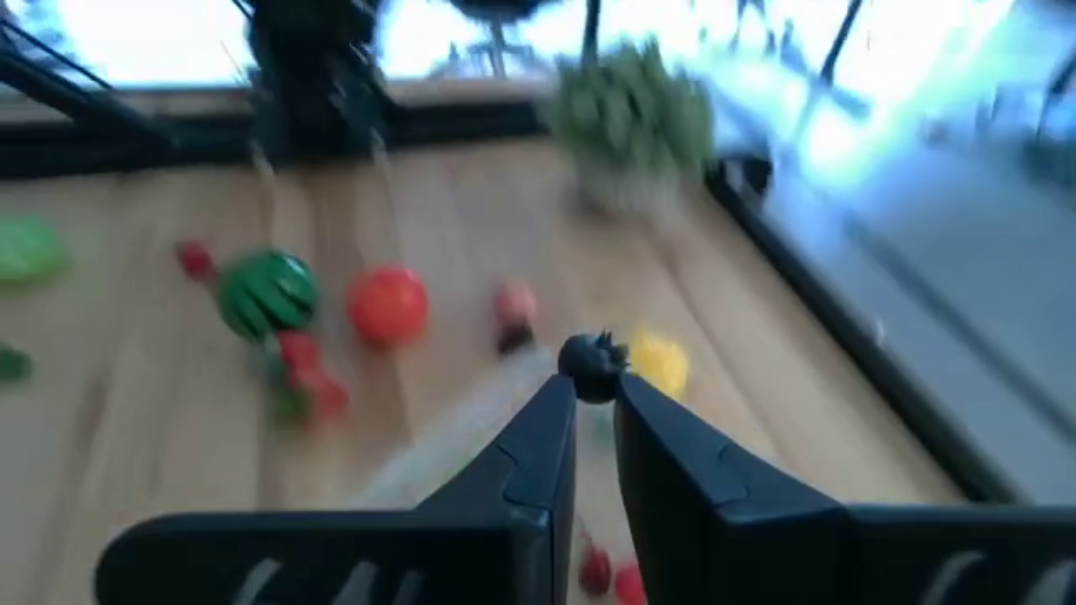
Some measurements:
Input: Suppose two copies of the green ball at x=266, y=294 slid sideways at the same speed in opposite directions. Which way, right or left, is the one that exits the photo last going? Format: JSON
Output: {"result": "right"}
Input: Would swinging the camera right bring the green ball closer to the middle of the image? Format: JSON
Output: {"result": "no"}
